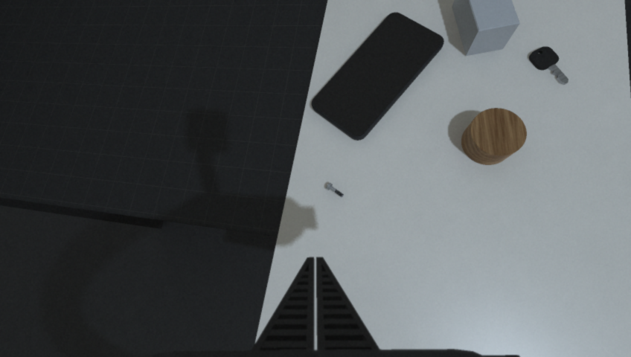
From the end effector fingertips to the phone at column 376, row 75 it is 0.24 meters.
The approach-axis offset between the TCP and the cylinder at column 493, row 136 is 0.13 meters.
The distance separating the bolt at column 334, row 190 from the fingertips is 0.15 meters.
